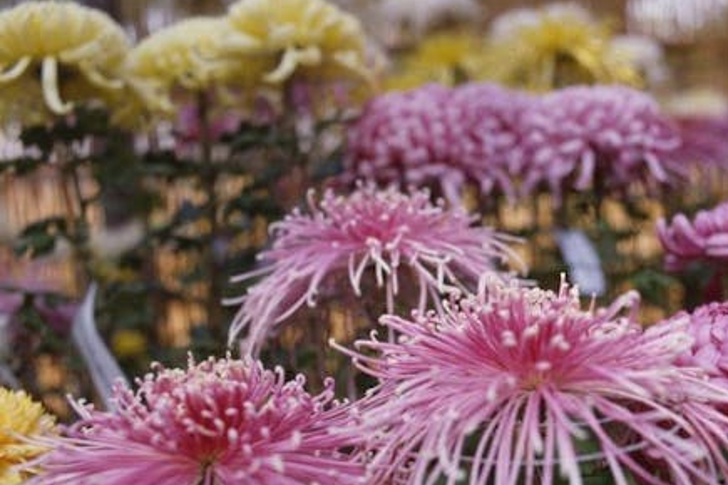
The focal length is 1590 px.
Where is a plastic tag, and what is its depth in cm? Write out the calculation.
Pixel: (581, 261)
Opposite edges: (564, 229), (599, 295)
Apparent span = √((599 − 564)² + (295 − 229)²) = 75 px
Physical span ≈ 5.8 cm
Depth = focal length × physical span ÷ apparent span = 1590 × 5.8 ÷ 75 = 123.0 cm
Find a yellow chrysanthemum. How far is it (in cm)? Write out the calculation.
Pixel: (556, 57)
Opposite edges: (484, 56), (636, 71)
Apparent span = √((636 − 484)² + (71 − 56)²) = 153 px
Physical span ≈ 16.0 cm
Depth = focal length × physical span ÷ apparent span = 1590 × 16.0 ÷ 153 = 166.3 cm
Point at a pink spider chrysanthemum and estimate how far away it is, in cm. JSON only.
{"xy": [536, 427], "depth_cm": 80.9}
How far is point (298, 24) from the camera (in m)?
1.236
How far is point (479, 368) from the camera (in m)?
0.856
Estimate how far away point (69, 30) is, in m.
1.162
